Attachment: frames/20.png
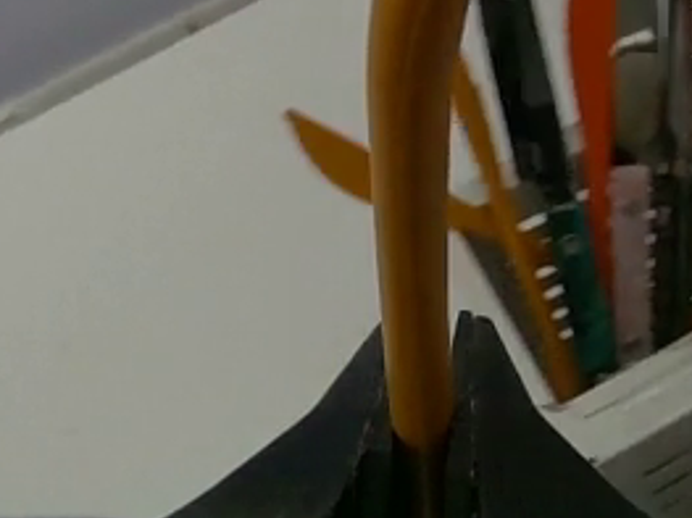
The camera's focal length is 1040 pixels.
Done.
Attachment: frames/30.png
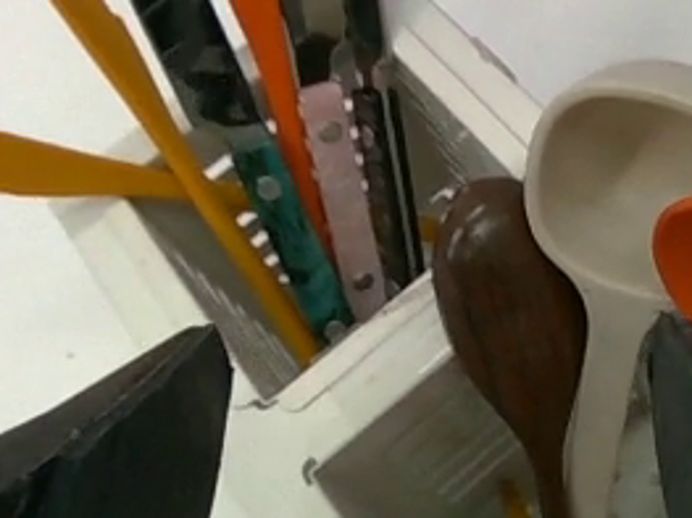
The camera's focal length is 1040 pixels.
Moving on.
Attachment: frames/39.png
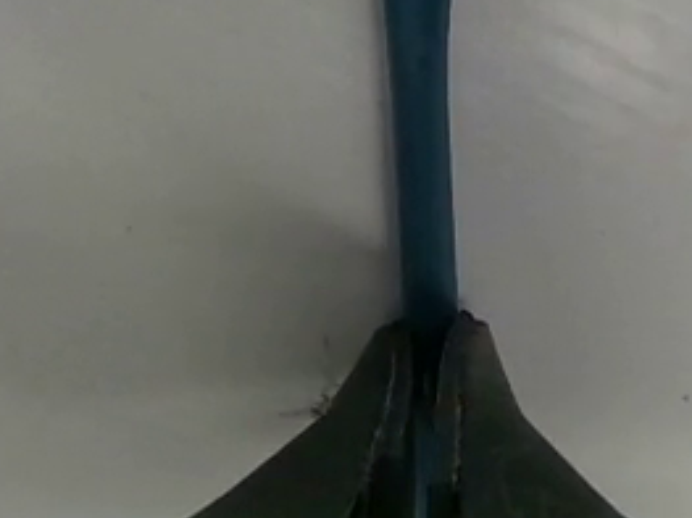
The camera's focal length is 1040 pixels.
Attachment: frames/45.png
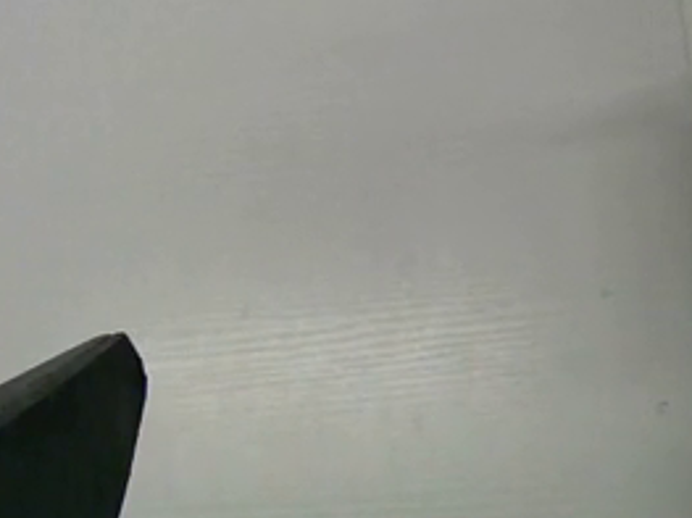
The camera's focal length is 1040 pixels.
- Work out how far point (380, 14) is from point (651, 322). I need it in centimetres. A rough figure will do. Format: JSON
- {"result_cm": 16}
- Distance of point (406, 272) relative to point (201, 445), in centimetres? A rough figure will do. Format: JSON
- {"result_cm": 10}
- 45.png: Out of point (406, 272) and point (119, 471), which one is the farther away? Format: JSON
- {"result": "point (406, 272)"}
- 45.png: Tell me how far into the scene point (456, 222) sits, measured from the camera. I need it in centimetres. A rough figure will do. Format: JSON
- {"result_cm": 39}
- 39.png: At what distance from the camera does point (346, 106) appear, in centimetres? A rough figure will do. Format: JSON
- {"result_cm": 12}
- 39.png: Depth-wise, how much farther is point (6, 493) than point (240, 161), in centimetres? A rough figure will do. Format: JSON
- {"result_cm": 3}
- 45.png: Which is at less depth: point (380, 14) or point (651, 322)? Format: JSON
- {"result": "point (651, 322)"}
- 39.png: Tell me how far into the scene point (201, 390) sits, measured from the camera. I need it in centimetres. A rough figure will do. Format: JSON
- {"result_cm": 15}
